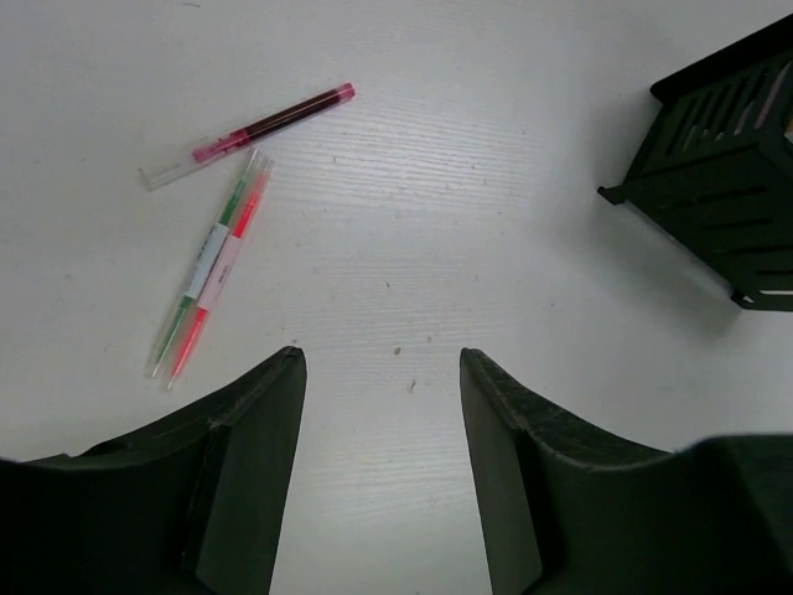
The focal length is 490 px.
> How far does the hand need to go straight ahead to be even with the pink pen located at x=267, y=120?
The forward offset of the pink pen located at x=267, y=120 from the gripper's fingertips along the tool axis is 198mm.
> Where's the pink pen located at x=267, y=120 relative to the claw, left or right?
The side of the gripper that the pink pen located at x=267, y=120 is on is the left.
